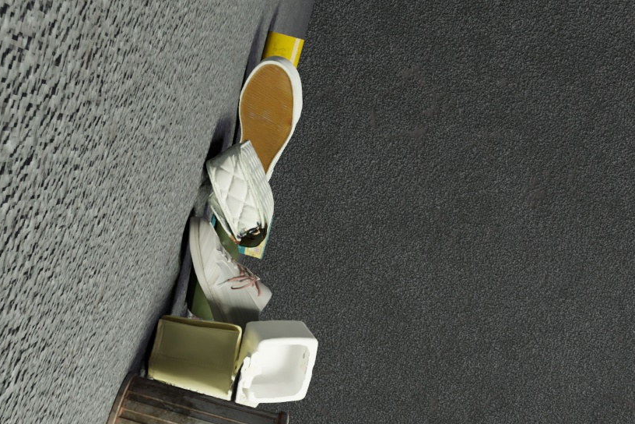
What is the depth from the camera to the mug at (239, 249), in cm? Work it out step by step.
Edge pixels: (210, 222), (266, 243)
True size across the view ≈ 11.0 cm
Size in pixels = √((266 − 210)² + (243 − 222)²) = 60 px
Focal length ≈ 710 px
Distance = focal length × true size ÷ size in pixels = 710 × 11.0 ÷ 60 = 130.2 cm
